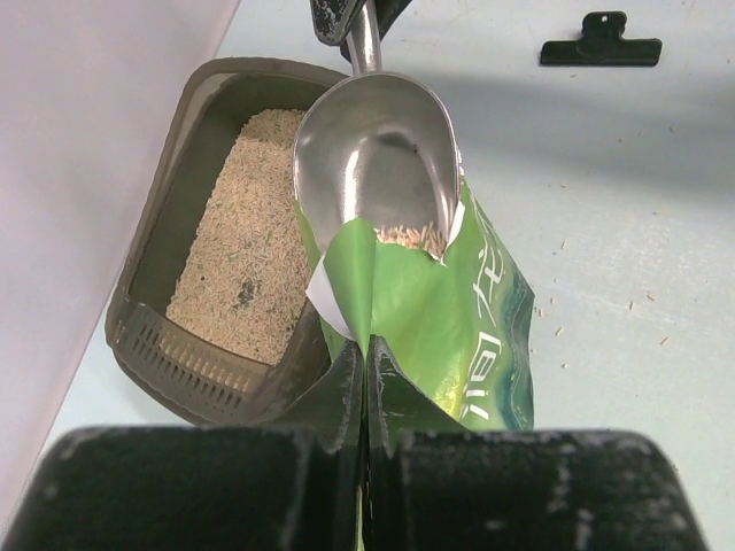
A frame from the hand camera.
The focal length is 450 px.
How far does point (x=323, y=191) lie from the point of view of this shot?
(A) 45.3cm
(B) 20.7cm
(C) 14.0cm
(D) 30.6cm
(B) 20.7cm
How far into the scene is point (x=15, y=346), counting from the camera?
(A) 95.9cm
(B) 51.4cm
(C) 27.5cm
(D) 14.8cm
(B) 51.4cm
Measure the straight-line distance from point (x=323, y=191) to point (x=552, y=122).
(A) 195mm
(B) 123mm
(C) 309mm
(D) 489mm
(C) 309mm
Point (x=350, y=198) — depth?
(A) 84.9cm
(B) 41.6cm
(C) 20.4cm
(C) 20.4cm
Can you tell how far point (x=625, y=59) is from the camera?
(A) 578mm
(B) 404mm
(B) 404mm
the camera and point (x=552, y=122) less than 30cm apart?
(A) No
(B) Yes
(A) No
